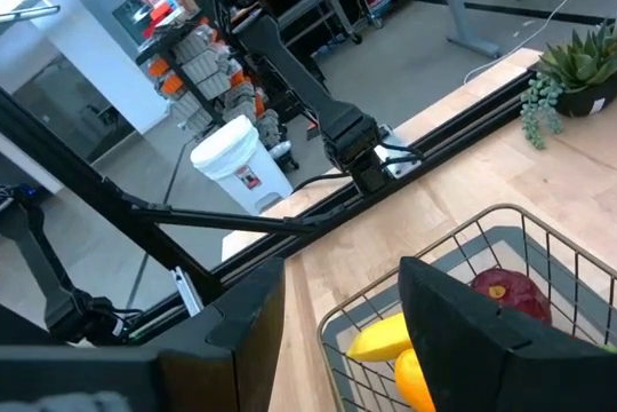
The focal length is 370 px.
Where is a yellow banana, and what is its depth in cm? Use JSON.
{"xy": [381, 342], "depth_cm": 34.0}
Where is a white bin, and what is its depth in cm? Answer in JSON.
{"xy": [231, 158], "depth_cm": 221.7}
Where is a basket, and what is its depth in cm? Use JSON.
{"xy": [592, 291], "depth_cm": 36.1}
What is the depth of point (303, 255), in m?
0.651
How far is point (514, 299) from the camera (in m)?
0.317
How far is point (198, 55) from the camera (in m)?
2.368
